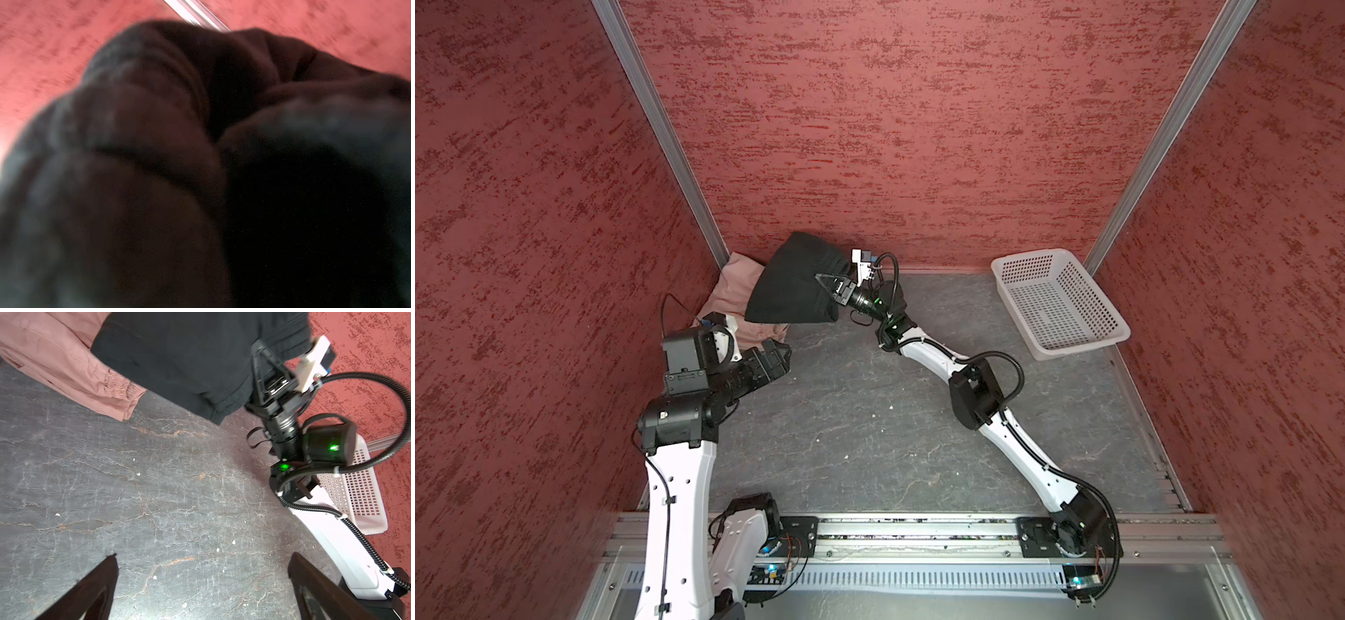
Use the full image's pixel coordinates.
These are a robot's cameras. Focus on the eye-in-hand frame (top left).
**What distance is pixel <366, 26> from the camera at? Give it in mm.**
253 millimetres

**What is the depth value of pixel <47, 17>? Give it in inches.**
17 inches

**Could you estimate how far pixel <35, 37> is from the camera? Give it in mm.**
436 millimetres

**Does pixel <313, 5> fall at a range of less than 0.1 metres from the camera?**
no

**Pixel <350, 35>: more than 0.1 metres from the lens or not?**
yes

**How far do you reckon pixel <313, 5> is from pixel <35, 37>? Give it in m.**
0.53 metres

